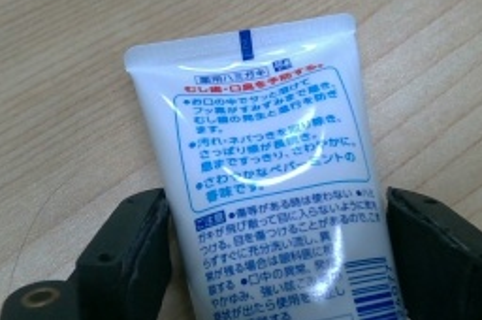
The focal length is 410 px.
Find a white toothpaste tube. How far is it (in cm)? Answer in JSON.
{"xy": [251, 95], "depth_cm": 9.8}
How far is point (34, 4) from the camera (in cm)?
12.0
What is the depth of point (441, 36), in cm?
11.7
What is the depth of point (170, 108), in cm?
10.0
